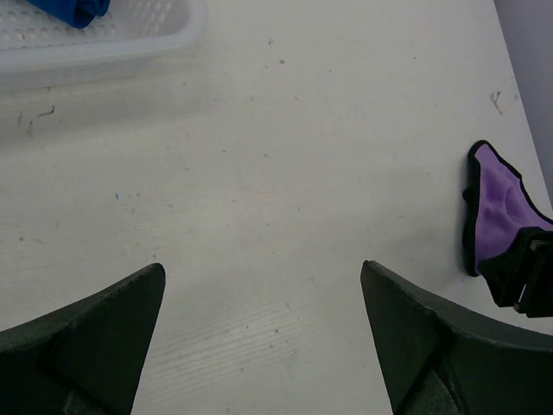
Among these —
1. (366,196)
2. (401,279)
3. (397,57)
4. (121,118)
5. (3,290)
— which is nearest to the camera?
(401,279)

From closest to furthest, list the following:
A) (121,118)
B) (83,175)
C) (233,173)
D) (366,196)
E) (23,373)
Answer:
1. (23,373)
2. (83,175)
3. (121,118)
4. (233,173)
5. (366,196)

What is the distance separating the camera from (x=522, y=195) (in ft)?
1.825

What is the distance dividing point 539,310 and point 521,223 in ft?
0.628

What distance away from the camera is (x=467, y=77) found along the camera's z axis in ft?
1.911

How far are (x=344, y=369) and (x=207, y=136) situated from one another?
297mm

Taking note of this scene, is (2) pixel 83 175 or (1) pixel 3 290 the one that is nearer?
(1) pixel 3 290

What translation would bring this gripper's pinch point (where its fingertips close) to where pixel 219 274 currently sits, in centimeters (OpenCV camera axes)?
(-5.3, 3.9, 18.3)

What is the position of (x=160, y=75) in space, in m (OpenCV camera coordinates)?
(-0.123, -0.136, 0.337)

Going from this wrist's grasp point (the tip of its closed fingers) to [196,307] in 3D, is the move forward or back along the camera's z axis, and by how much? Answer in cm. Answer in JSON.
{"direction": "forward", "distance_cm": 16.8}

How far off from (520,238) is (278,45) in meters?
0.350

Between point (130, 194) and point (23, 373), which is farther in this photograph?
point (130, 194)

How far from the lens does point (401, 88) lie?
499 millimetres

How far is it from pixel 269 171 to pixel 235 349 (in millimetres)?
188

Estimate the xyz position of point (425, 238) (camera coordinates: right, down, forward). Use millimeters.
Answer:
(201, 39, 470)

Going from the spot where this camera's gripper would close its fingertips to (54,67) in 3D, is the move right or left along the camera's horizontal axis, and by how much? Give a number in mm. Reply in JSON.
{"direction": "left", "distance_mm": 136}

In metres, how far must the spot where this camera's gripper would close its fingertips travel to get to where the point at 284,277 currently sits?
0.220

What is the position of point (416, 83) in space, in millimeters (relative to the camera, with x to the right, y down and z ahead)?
(209, -196, 518)

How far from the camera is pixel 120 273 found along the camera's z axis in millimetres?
292

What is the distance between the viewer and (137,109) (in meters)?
0.322

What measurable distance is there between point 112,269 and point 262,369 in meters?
0.172

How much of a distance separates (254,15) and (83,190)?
0.280m

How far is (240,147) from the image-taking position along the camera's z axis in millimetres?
364

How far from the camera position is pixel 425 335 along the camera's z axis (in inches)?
3.39

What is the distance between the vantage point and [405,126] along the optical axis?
0.489 m

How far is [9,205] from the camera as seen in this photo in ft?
0.868
